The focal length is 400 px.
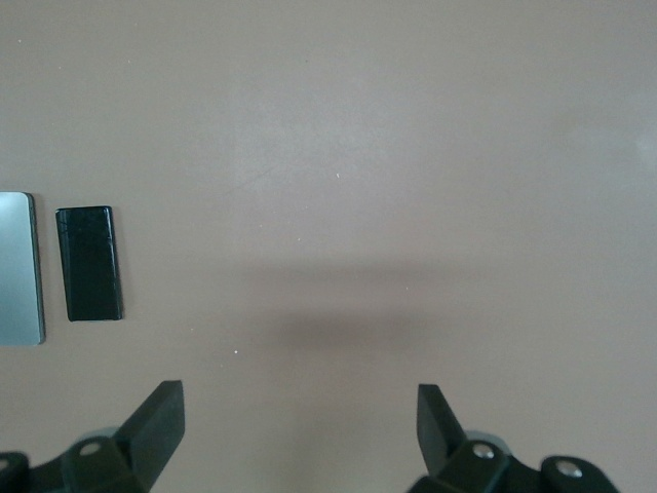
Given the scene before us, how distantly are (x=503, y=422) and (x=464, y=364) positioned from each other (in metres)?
0.11

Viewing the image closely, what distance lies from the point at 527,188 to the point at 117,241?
0.56 meters

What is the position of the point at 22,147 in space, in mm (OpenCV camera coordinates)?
(-409, -133, 521)

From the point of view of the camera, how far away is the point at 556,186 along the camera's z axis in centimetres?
53.7

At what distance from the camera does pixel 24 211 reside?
52.2 centimetres

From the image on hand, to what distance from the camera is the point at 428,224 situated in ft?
1.78

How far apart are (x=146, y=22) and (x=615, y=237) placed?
0.69 meters

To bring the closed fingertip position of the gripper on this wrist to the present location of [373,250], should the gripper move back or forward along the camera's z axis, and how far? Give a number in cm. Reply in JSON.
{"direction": "forward", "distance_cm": 38.1}

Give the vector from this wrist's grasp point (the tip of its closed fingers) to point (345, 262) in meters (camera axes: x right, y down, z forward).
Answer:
(0.030, -0.040, 0.383)

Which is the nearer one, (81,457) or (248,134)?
(81,457)

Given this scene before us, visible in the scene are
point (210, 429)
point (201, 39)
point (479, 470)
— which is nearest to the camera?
point (479, 470)

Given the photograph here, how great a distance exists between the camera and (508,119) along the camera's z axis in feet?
1.72

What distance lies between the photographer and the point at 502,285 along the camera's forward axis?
0.55 meters

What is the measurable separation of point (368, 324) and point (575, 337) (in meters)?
0.30

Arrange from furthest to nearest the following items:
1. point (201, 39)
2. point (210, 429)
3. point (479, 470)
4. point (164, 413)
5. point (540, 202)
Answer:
point (210, 429) → point (540, 202) → point (201, 39) → point (164, 413) → point (479, 470)

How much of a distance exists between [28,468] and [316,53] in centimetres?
51.3

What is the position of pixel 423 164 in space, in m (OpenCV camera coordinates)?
(0.123, -0.111, 0.531)

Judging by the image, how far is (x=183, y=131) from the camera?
522mm

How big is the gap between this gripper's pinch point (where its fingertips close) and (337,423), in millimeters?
458

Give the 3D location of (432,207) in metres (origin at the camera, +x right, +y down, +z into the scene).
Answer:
(0.138, -0.054, 0.539)

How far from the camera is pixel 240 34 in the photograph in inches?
19.96

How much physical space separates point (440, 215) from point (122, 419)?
54.1cm

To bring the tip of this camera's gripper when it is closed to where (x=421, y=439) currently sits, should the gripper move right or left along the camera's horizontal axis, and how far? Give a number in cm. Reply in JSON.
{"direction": "right", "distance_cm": 4.3}

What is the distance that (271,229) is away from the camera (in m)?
0.54

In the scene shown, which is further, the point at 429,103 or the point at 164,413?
the point at 429,103

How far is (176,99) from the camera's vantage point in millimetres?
516
